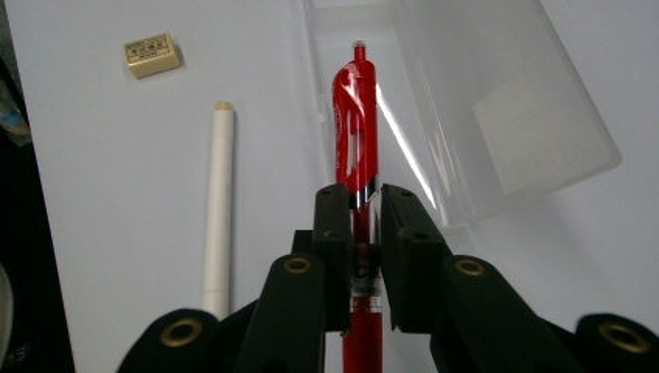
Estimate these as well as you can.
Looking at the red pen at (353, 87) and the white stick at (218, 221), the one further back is the white stick.
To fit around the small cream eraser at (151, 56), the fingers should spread 33 millimeters.
